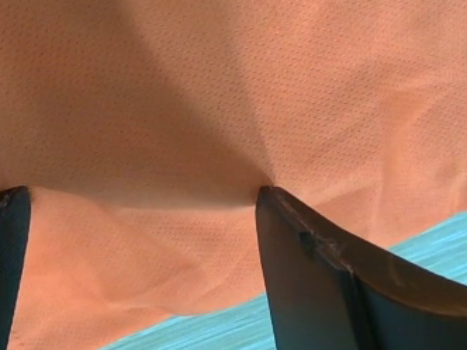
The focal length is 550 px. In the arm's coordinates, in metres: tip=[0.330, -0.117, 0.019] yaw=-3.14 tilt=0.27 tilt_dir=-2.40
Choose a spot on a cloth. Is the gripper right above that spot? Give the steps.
Cloth: at (144, 3)
Going straight down, the gripper lands at: (143, 182)
Gap right in the picture ≈ 0.001 m
Gap up in the picture ≈ 0.053 m
Picture right, in the arm's axes = (cos(yaw), sin(yaw)) = (cos(-3.14), sin(-3.14)) = (-1.000, -0.002)
Picture up, in the arm's axes = (-sin(yaw), cos(yaw)) = (0.002, -1.000)
Move = gap right × picture right + gap up × picture up = 0.001 × (-1.000, -0.002) + 0.053 × (0.002, -1.000) = (-0.001, -0.053) m
Target = tip + move = (0.330, -0.117) + (-0.001, -0.053) = (0.329, -0.170) m
Length of the move = √((-0.001)² + (-0.053)²) = 0.053 m
Lined up (within 0.02 m)? 0.053 ≥ 0.02, so no
